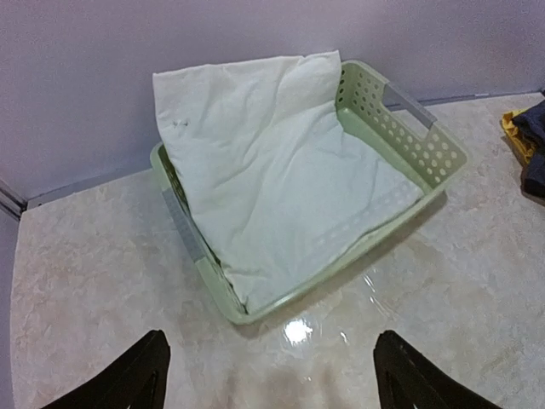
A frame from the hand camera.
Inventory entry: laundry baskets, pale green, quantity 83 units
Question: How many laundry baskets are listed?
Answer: The entry lists 83 units.

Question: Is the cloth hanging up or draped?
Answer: Draped, partly over the rim

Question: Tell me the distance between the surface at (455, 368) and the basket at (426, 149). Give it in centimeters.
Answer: about 25.2 centimetres

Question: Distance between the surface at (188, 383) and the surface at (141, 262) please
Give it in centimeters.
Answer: about 14.8 centimetres

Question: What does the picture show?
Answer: A white cloth lies in a pale green plastic basket on a shiny, marbled surface by a plain wall, with dark gripper fingers at the bottom edge and some dark and yellow items at the right.

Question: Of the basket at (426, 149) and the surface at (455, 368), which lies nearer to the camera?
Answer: the surface at (455, 368)

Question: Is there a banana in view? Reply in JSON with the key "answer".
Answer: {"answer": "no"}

